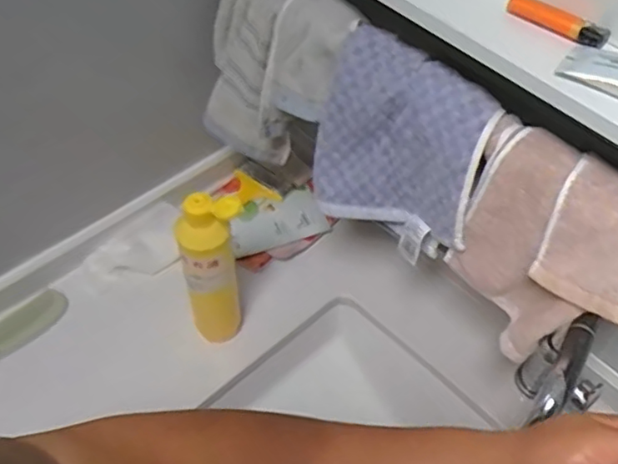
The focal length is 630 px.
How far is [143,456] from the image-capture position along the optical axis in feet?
1.174

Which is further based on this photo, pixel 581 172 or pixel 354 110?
pixel 354 110

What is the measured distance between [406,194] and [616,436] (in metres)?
0.336

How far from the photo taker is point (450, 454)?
1.175 feet

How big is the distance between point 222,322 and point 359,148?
0.278 m

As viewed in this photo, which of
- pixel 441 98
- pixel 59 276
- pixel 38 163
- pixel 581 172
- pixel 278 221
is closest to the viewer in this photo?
pixel 581 172

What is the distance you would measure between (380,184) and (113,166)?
1.215 ft

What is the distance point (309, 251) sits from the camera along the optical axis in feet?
2.860

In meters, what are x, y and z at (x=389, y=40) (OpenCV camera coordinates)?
(0.075, -0.178, 0.578)

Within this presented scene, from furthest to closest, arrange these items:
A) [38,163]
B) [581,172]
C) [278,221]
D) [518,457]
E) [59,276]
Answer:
[278,221]
[59,276]
[38,163]
[581,172]
[518,457]

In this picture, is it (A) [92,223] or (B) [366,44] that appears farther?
(A) [92,223]

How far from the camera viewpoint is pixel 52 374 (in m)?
0.759

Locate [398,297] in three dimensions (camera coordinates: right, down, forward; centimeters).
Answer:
(11.9, 8.7, 83.0)

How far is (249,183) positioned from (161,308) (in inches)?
9.46

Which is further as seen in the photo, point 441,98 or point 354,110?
point 354,110

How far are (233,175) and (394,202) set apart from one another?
37.1 centimetres

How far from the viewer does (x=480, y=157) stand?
52.9cm

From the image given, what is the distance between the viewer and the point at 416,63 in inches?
22.05

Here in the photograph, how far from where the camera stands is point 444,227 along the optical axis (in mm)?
579

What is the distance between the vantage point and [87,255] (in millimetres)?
819

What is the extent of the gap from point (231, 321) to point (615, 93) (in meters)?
0.492

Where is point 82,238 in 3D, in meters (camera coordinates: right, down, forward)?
(-0.288, 0.008, 0.825)

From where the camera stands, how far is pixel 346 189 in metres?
0.648
